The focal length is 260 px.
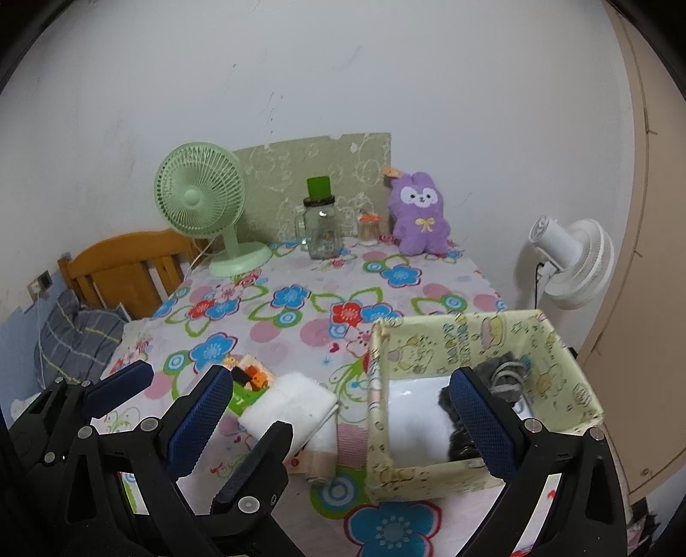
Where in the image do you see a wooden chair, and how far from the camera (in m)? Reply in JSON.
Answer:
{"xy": [124, 270], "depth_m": 0.750}

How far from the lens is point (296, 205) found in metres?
0.681

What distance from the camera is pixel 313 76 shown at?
48.9 centimetres

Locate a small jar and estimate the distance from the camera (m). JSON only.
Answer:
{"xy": [369, 227], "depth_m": 0.621}

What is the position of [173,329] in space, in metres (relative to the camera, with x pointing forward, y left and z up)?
(0.426, 0.318, -0.068)

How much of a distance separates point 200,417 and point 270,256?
60.4 cm

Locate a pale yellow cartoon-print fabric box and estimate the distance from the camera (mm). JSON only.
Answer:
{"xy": [467, 338], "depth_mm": 251}

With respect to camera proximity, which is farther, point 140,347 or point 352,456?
point 140,347

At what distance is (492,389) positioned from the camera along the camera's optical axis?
228mm

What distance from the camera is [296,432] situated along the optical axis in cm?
22.5

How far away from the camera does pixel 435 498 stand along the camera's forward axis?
0.574ft

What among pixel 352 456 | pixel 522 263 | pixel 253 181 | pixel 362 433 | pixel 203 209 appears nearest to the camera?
pixel 352 456

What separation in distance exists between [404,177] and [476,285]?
328 mm

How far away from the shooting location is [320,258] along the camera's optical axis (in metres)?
0.608

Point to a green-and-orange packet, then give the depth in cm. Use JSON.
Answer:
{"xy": [252, 385], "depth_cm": 27.6}

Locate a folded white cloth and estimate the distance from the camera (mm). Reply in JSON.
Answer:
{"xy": [287, 405], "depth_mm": 242}

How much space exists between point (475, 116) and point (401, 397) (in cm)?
70.0

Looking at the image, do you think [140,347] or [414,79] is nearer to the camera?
[140,347]

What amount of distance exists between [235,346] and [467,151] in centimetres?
71.4

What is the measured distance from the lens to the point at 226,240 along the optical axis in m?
0.602

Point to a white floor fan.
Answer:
(570, 261)

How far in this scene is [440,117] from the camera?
21.03 inches

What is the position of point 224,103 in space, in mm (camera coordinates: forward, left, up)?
(517, 310, 504)
